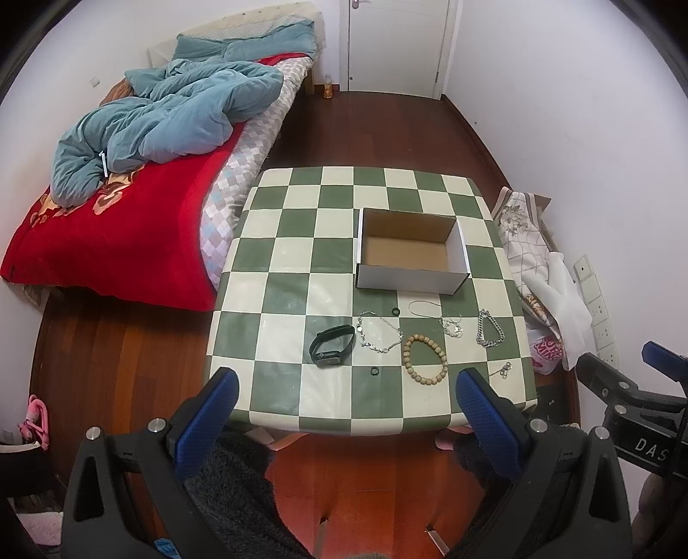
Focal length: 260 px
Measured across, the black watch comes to 7.1 cm.
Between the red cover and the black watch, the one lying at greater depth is the red cover.
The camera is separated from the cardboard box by 48.9 cm.
